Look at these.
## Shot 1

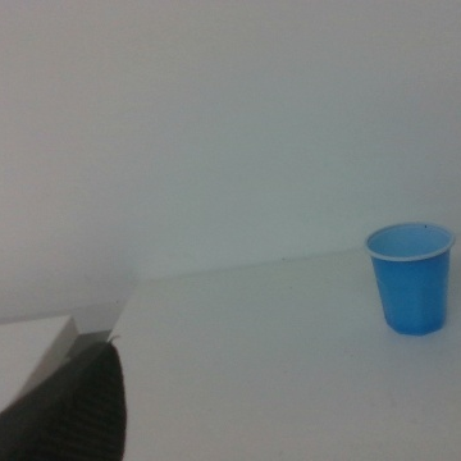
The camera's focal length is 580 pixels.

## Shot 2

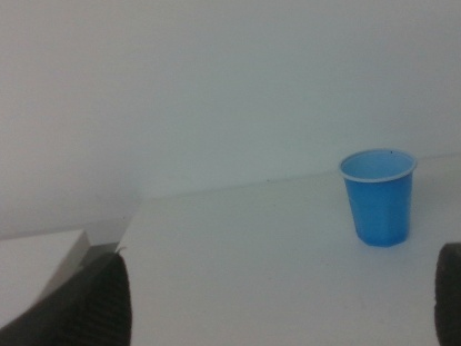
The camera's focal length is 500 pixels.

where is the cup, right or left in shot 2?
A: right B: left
A: right
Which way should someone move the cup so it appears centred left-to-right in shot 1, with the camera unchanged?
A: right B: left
B: left
